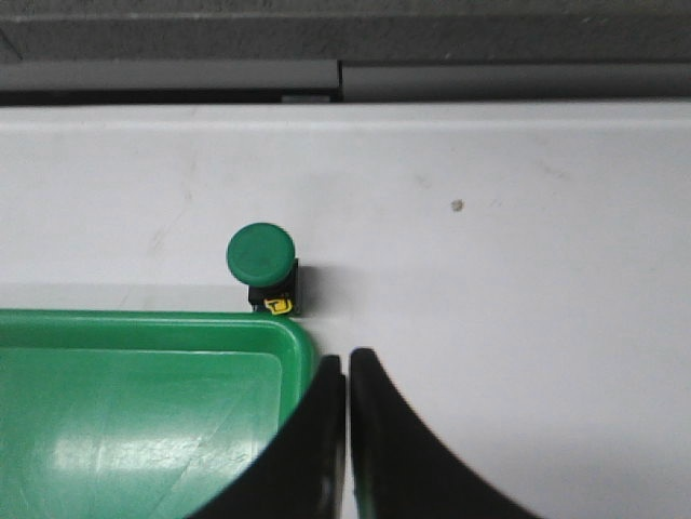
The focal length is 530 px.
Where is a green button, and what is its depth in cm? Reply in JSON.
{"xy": [260, 256], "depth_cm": 29.2}
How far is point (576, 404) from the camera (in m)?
0.327
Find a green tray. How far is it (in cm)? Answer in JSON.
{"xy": [133, 413], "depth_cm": 33.3}
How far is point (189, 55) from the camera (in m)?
0.372
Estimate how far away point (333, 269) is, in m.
0.369
